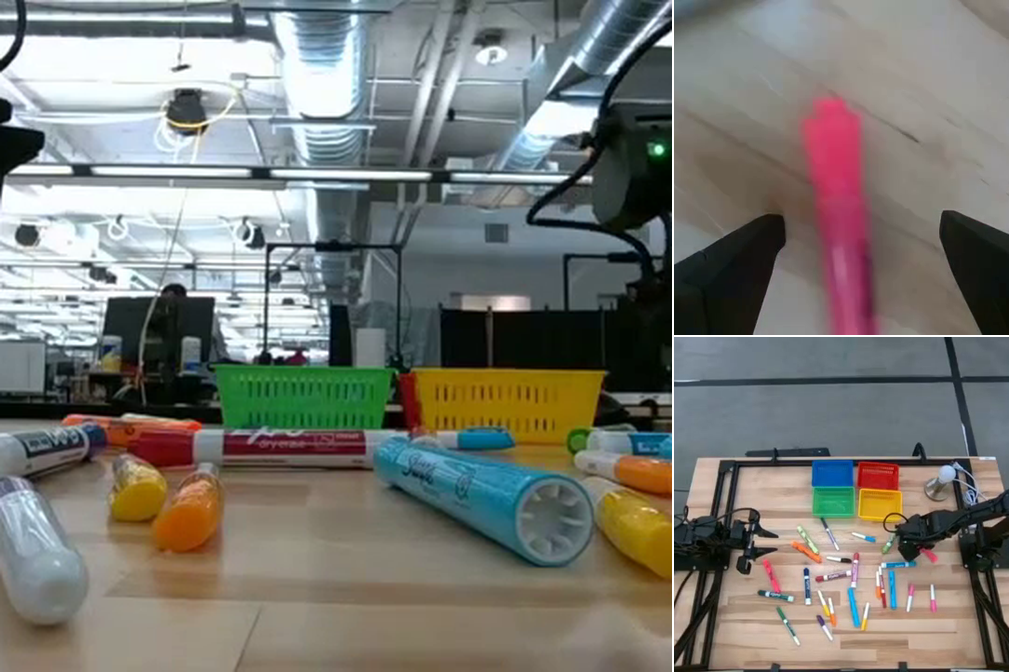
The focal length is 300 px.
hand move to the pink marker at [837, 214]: Left 0.8 centimetres, up 0.9 centimetres and back 1.1 centimetres
